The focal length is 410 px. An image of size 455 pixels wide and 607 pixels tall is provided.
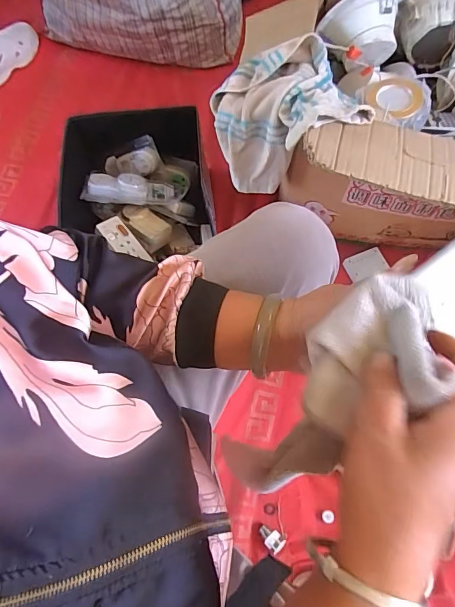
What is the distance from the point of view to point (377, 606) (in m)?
0.187

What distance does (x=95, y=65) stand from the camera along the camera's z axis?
4.041 ft

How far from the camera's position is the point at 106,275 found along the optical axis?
13.37 inches

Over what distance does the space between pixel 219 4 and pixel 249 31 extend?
1.083ft

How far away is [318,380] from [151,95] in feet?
3.920

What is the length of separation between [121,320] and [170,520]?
0.165 m

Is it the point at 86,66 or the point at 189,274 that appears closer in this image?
the point at 189,274

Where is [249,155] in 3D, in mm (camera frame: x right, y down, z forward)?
(39, -260, 713)

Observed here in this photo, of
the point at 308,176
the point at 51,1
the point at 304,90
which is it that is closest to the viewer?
the point at 304,90

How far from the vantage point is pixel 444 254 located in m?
0.285

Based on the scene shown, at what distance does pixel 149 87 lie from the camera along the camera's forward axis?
3.933 ft

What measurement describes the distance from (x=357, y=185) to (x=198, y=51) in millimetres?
709

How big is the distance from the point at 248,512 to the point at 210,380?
40.9 centimetres

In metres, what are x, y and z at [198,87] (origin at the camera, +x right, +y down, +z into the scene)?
(-0.086, -0.641, 1.207)

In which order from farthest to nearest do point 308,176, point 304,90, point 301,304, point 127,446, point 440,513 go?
point 308,176 → point 304,90 → point 301,304 → point 127,446 → point 440,513

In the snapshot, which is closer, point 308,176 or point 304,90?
point 304,90

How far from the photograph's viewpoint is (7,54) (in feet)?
3.919

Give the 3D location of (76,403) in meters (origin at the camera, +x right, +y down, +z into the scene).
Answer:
(-0.088, 0.058, 0.236)

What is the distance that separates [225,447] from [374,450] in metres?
0.152

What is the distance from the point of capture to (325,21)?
0.743m

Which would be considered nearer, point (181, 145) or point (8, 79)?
point (181, 145)

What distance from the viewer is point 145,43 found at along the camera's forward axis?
1.108 meters

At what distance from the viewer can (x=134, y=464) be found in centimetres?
24.5
